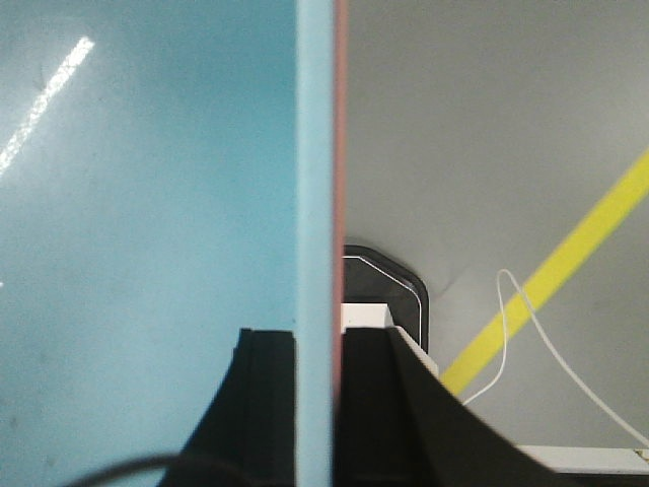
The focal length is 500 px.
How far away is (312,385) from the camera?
8.3 cm

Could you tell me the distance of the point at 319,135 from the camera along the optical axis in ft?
0.277

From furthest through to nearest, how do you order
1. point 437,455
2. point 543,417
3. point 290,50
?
point 543,417, point 290,50, point 437,455

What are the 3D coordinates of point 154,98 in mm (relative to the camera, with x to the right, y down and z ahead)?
(-63, -48, 189)

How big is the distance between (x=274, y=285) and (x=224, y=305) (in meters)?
0.021

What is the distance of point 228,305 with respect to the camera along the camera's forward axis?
19.6 cm

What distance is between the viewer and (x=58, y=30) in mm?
190

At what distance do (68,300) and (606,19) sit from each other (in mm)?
1167

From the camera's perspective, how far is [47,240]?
0.198m

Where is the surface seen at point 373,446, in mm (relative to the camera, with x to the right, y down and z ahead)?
(8, 36, 83)

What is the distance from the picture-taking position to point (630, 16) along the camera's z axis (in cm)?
107.4

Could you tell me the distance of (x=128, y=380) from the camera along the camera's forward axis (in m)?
0.198

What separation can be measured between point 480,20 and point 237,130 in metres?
1.002

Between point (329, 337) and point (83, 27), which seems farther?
point (83, 27)

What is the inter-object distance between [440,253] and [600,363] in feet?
1.219

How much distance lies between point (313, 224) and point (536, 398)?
1.077m

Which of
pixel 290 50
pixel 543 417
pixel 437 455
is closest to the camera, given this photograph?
pixel 437 455

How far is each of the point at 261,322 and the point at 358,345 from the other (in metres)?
0.094

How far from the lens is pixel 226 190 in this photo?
193 millimetres

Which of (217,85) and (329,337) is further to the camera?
(217,85)

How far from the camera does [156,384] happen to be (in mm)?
197

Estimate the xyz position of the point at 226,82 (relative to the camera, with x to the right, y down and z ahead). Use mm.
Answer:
(-36, -53, 187)

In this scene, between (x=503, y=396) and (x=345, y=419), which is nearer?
(x=345, y=419)
